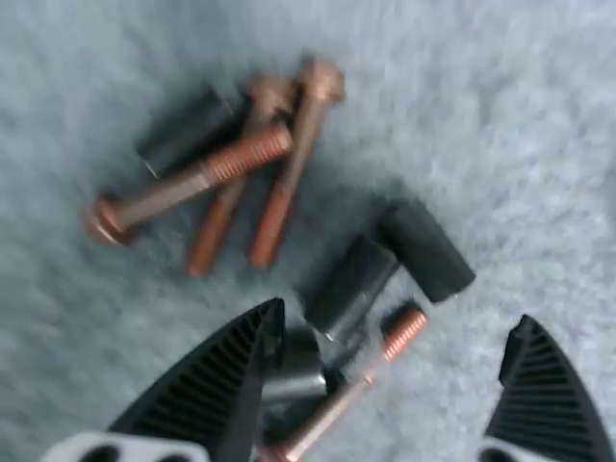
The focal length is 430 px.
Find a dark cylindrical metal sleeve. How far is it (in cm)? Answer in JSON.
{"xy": [337, 312], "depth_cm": 13.5}
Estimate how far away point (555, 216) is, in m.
0.152
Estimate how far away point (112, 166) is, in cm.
15.1
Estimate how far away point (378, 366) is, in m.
0.144
